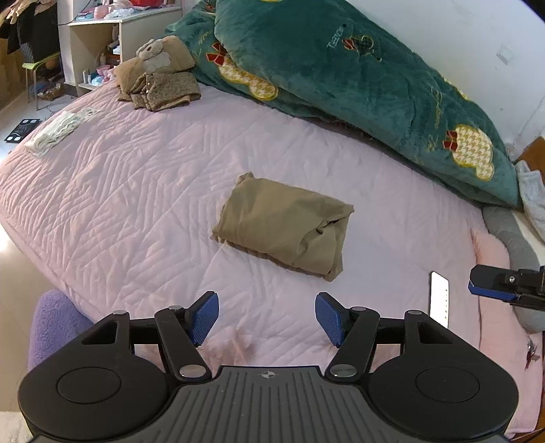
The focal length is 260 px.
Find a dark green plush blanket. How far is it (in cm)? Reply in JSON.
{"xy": [358, 75], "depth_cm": 64.5}
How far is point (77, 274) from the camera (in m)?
0.384
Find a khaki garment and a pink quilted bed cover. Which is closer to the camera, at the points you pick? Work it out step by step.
Khaki garment: at (284, 225), depth ≈ 44.6 cm
Pink quilted bed cover: at (136, 191), depth ≈ 49.0 cm
Compare the depths: 44.6 < 49.0
Answer: khaki garment
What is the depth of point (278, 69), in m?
0.639
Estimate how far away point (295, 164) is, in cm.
66.3
